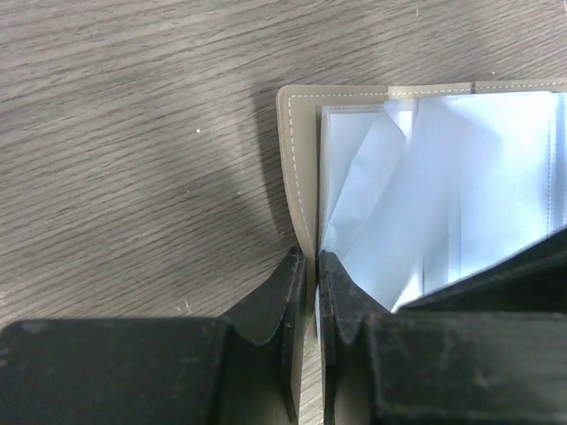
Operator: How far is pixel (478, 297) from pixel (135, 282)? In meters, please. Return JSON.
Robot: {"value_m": 0.112}
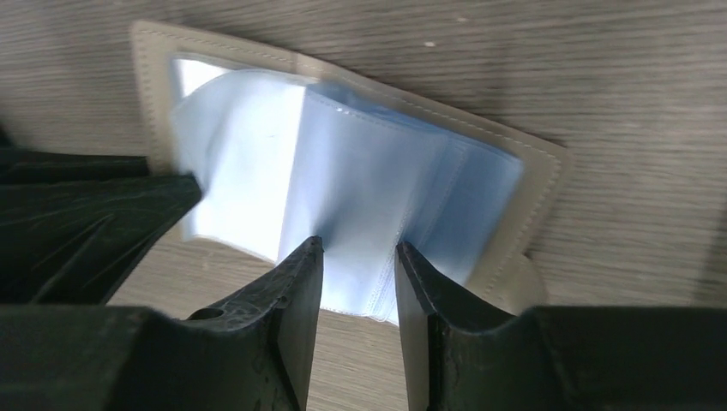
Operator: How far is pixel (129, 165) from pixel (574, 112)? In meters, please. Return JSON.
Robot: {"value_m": 0.167}
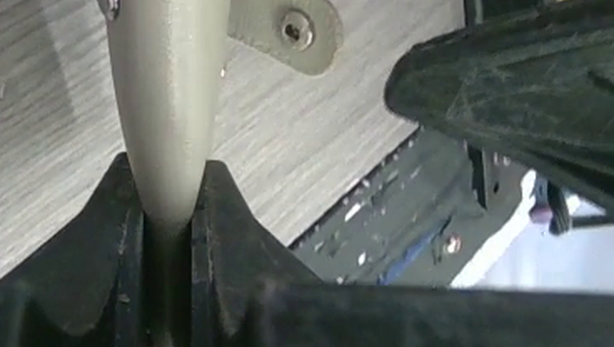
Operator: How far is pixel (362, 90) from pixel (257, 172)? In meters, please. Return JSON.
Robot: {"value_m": 0.067}
